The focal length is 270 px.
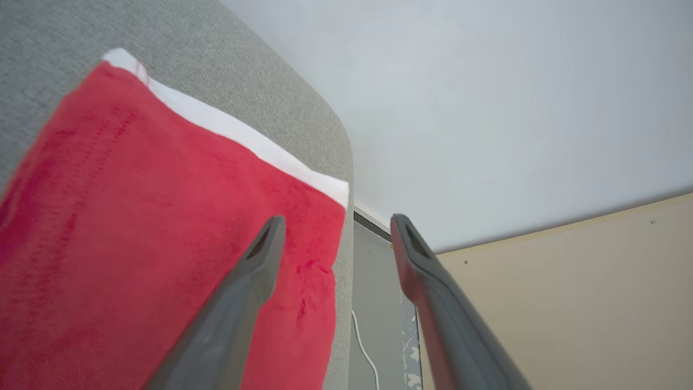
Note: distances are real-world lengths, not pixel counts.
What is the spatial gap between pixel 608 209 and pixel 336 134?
738mm

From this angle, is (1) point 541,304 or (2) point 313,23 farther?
(1) point 541,304

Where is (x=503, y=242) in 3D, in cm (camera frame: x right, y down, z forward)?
(45.2, 7.8, 75.1)

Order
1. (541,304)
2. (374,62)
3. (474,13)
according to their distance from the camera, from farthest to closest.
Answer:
(541,304), (374,62), (474,13)

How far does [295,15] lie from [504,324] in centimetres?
79.7

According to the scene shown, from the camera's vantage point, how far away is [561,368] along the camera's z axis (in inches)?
21.75

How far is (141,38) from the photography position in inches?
5.70

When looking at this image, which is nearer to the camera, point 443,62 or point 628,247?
point 443,62

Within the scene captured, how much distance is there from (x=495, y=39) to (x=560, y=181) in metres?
0.38

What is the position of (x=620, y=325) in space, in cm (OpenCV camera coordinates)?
(57.4, 23.2, 51.7)

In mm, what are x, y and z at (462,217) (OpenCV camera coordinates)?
(327, 5, 741)

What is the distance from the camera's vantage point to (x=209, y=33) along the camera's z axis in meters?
0.19

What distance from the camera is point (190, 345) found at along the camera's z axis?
5.9 cm

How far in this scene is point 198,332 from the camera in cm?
6.2

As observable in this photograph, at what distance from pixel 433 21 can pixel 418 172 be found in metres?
0.31

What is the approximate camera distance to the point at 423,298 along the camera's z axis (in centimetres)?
7.6

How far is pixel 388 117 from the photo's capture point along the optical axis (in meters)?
0.51

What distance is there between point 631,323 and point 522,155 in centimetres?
41.3

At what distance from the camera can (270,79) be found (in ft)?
0.75

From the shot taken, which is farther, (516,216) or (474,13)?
(516,216)

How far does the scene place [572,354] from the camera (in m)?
0.55

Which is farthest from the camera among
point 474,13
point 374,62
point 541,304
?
point 541,304

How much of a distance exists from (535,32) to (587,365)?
25.66 inches
